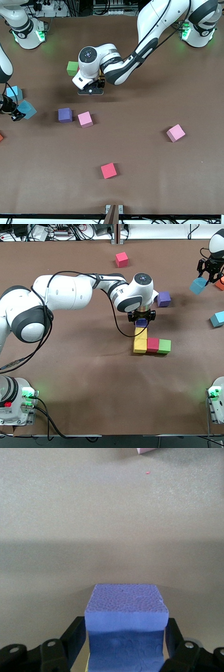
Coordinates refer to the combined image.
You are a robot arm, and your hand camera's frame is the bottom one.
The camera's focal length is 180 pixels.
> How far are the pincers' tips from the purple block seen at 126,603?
Roughly 45 mm
